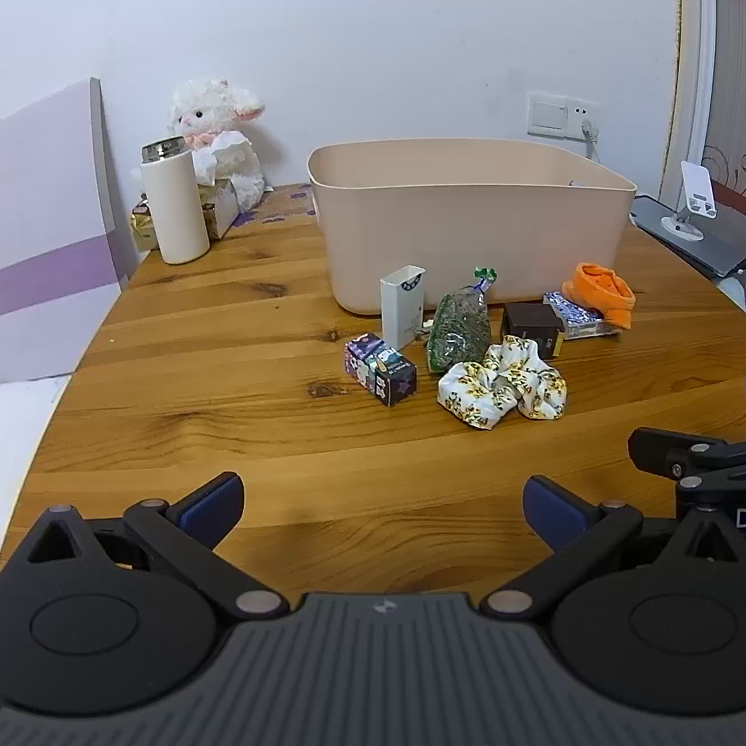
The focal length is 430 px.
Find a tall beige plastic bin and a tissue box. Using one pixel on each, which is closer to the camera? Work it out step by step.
Tall beige plastic bin: pixel (526, 210), depth ≈ 30.6 cm
Tissue box: pixel (389, 376), depth ≈ 27.5 cm
Depths: 27.5 < 30.6
Closer: tissue box
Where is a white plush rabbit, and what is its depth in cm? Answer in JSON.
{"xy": [207, 109], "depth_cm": 51.4}
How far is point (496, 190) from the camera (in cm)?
28.9
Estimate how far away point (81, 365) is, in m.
0.33
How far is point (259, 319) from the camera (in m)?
0.37
